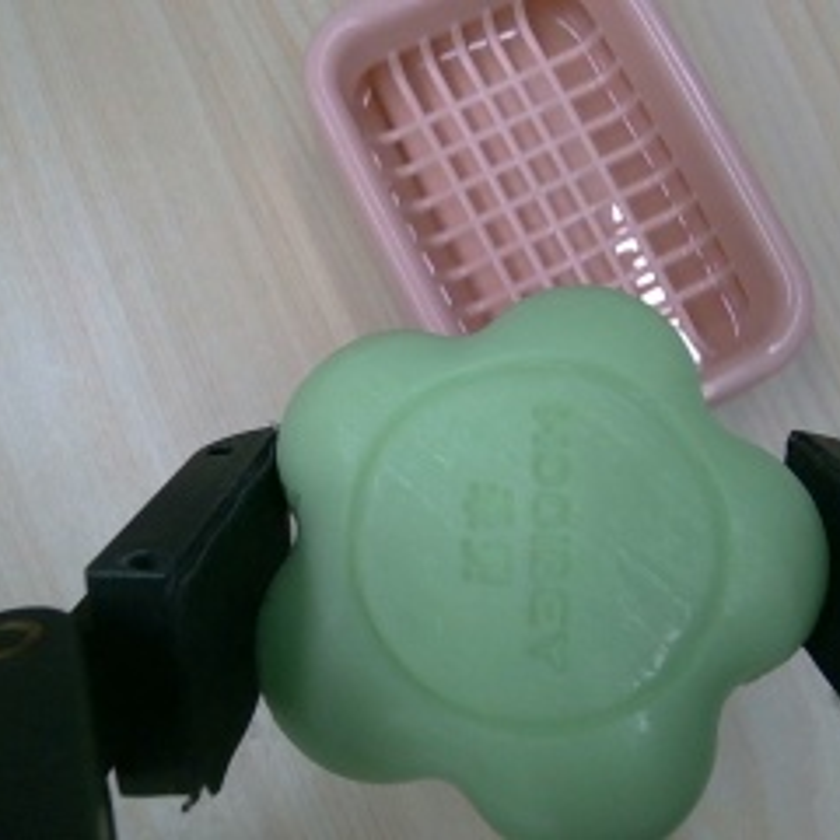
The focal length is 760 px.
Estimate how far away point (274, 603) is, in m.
0.08
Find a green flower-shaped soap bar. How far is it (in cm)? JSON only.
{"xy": [554, 572], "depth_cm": 7.0}
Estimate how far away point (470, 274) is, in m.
0.19
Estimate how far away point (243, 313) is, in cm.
20.1
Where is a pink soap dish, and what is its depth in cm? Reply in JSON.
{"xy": [537, 155], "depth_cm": 19.1}
